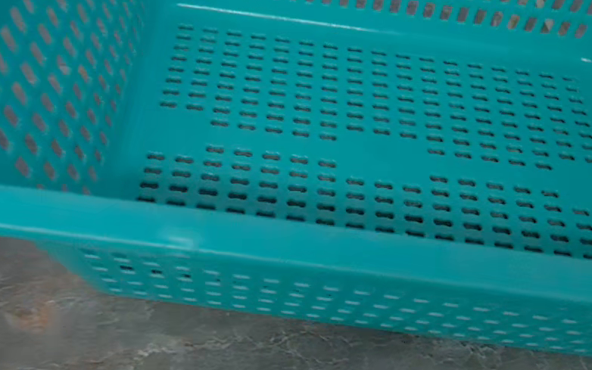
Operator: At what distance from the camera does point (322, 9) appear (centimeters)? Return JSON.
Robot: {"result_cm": 34.6}
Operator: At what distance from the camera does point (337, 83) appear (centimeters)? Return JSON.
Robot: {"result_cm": 32.5}
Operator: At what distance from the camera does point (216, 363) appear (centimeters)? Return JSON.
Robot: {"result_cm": 21.2}
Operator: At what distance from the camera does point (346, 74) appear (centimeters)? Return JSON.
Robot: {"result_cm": 33.1}
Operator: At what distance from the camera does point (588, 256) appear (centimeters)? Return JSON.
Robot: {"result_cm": 27.6}
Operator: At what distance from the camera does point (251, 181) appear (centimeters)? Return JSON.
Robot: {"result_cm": 27.2}
